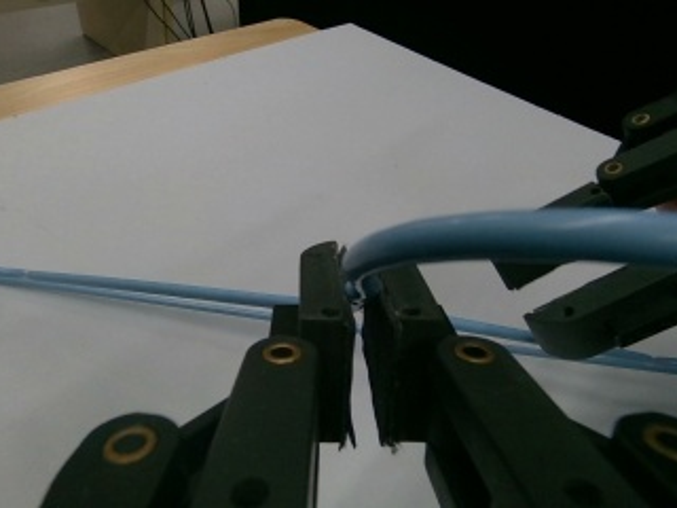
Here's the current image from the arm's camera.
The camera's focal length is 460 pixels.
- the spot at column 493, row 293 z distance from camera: 27.5 cm
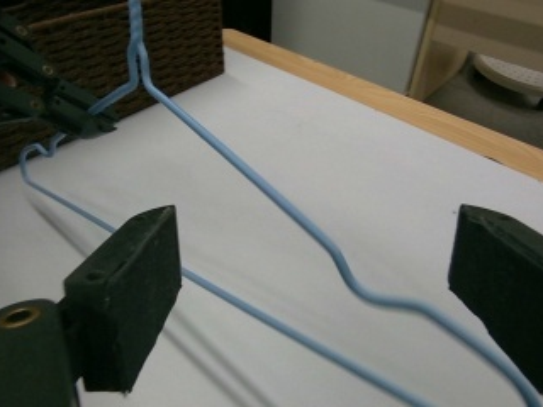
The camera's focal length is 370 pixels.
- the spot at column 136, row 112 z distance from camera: 46.8 cm
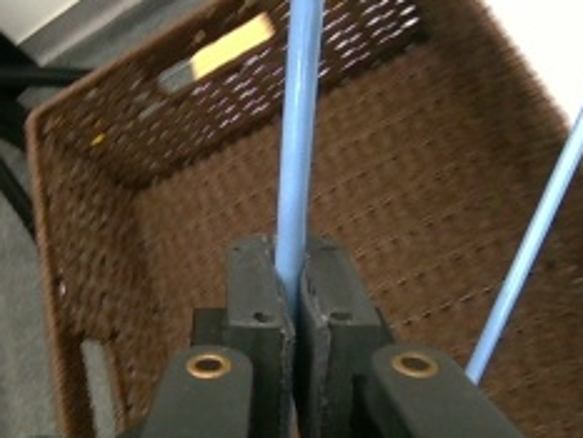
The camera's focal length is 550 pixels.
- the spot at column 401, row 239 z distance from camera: 35.0 cm
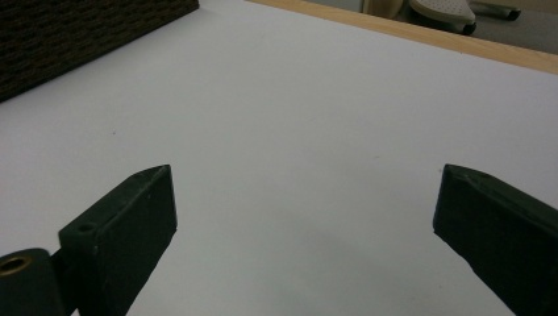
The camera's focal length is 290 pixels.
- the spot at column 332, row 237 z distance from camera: 20.4 cm
